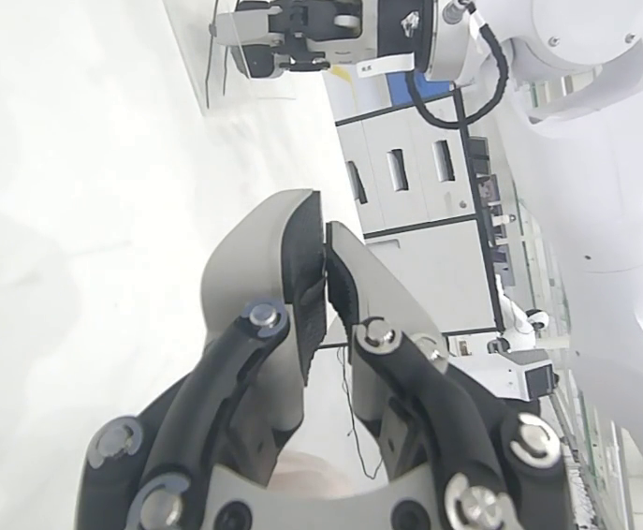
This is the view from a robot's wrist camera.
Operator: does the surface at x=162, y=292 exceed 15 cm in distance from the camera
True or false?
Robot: true
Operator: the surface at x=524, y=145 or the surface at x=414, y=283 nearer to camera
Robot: Looks like the surface at x=524, y=145.
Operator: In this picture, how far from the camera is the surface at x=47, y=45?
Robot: 18.2 cm or so.
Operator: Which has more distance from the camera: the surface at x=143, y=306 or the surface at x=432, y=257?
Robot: The surface at x=432, y=257, by depth.
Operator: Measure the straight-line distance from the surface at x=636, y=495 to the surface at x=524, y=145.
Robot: Close to 594.7 cm.
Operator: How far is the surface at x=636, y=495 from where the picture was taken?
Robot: 463.7 cm.
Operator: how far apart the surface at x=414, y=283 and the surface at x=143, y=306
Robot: They're about 114.6 cm apart.
